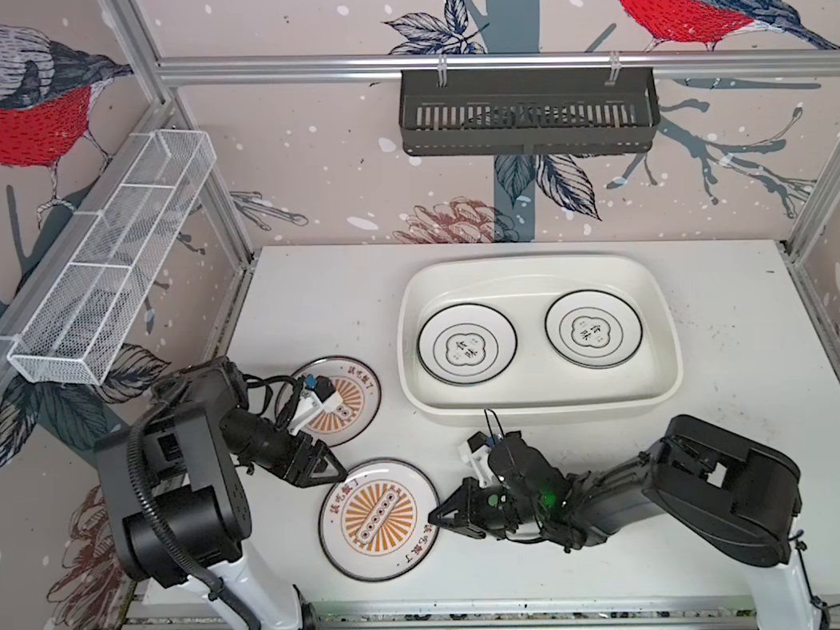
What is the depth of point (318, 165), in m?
1.117
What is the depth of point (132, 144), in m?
0.891
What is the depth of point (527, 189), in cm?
117.2
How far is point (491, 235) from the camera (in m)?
1.259
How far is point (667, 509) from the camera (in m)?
0.527
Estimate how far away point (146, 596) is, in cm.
81.7
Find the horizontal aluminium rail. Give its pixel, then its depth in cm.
(56, 61), 77.0 cm
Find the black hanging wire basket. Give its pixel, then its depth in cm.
(490, 111), 108.0 cm
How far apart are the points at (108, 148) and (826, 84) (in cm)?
116.1
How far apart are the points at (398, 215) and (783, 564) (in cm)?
93.3
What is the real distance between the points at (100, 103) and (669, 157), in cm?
95.6
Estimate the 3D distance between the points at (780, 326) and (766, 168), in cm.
30.9
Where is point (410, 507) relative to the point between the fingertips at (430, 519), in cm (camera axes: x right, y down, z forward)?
-3.2, -1.2, 1.5
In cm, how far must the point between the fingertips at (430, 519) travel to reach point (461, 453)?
10.5
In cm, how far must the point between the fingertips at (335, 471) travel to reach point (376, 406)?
14.3
